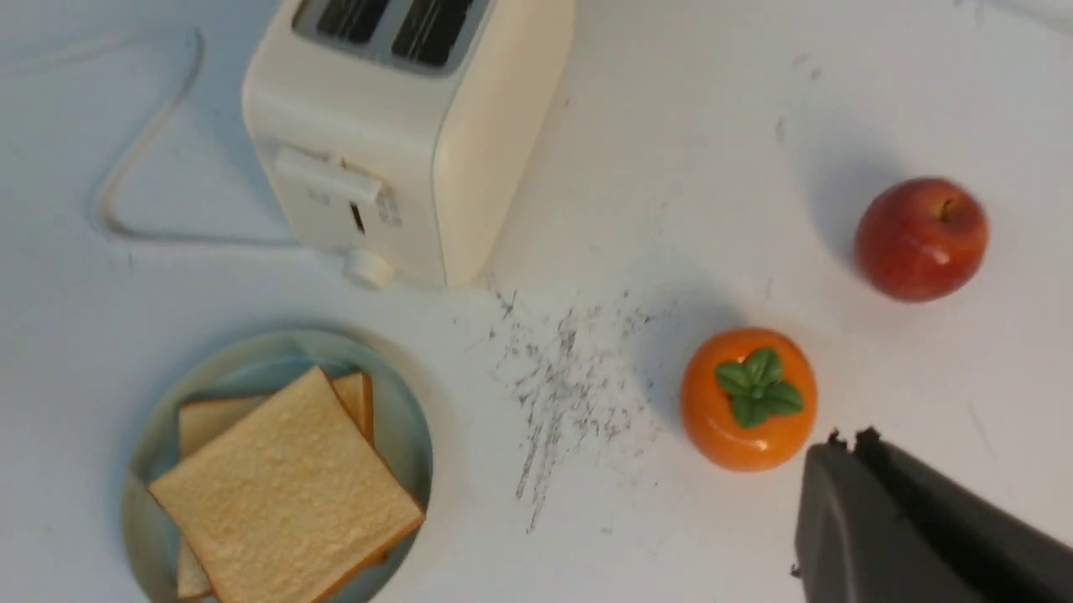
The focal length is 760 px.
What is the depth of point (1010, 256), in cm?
55.2
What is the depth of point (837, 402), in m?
0.510
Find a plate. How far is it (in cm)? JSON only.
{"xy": [258, 365], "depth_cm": 52.2}
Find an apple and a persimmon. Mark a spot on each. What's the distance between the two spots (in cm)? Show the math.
Apple: at (922, 229), depth ≈ 47.9 cm
Persimmon: at (750, 379), depth ≈ 45.8 cm
Gap in the image plane ≈ 14.6 cm
Depth gap = 47.9 - 45.8 = 2.1 cm
Straight-line distance = sqrt(gap in the image plane^2 + depth gap^2) = sqrt(14.6^2 + 2.1^2) = 14.8 cm
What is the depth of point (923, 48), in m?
0.628
